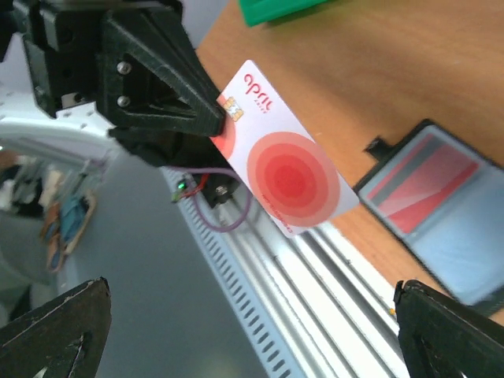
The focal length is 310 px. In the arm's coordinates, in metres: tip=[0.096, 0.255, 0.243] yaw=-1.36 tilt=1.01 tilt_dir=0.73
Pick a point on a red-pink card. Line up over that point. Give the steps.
Red-pink card: at (287, 171)
Going straight down, the gripper lands at: (420, 304)
Offset right in the picture ~ -0.012 m
Offset up in the picture ~ 0.062 m
Picture right, in the arm's axes = (cos(yaw), sin(yaw)) = (cos(-1.36), sin(-1.36)) = (0.209, -0.978)
Picture up, in the arm's axes = (-sin(yaw), cos(yaw)) = (0.978, 0.209)
Move = offset right * picture right + offset up * picture up = -0.012 * (0.209, -0.978) + 0.062 * (0.978, 0.209) = (0.058, 0.025) m
Goal = tip + move = (0.096, 0.255) + (0.058, 0.025) = (0.154, 0.280) m
Distance to move = sqrt(0.058**2 + 0.025**2) = 0.063 m
Lined up before the move (within 0.02 m)? 0.063 >= 0.02, so no
